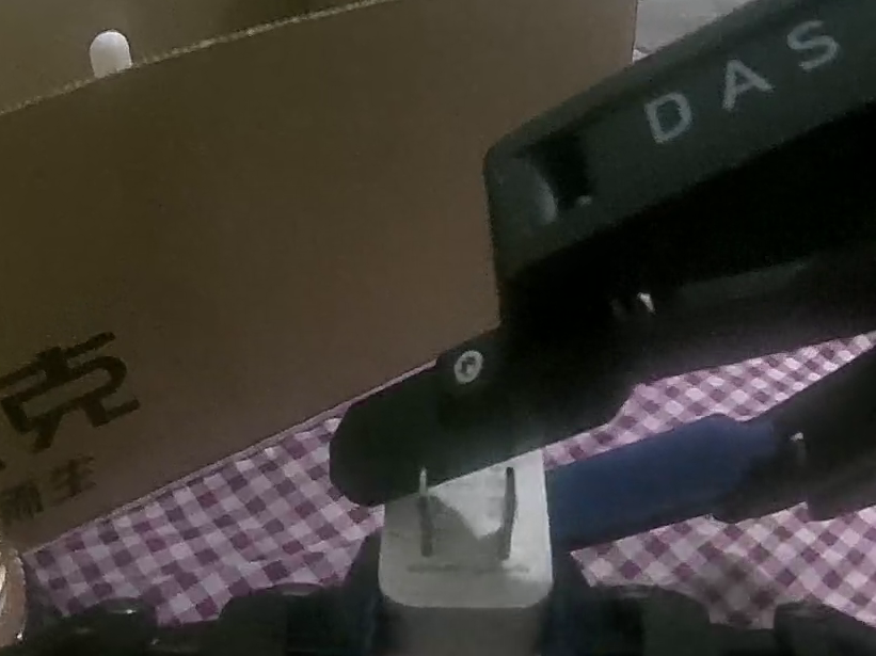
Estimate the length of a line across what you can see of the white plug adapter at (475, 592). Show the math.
Actual size ≈ 2.4 cm
Opposite edges: (383, 600), (551, 587)
Size in the image = √((551 − 383)² + (600 − 587)²) = 169 px
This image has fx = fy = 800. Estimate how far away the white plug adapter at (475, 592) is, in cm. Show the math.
Depth = focal length × actual size / size in the image = 800 × 2.4 / 169 = 11.4 cm
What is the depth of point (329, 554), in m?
0.197
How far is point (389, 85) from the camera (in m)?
0.181
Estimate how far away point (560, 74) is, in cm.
21.0
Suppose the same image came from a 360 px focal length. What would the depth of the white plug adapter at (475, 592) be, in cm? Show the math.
Depth = focal length × actual size / size in the image = 360 × 2.4 / 169 = 5.1 cm
